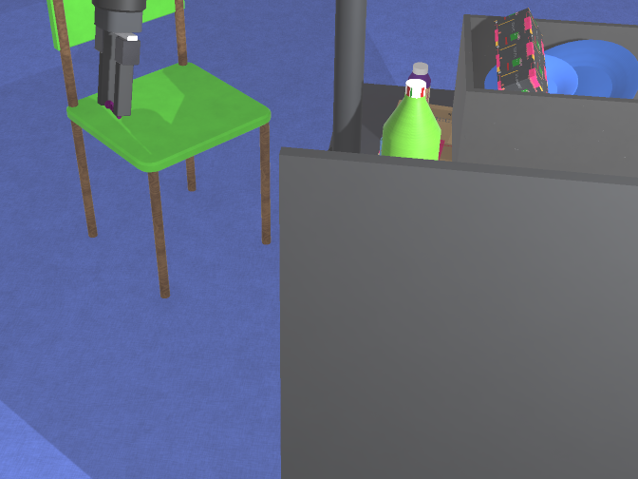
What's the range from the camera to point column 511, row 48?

172 centimeters

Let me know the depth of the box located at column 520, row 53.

169 centimeters

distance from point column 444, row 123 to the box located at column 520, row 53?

29 centimeters

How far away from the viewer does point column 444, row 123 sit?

195 centimeters

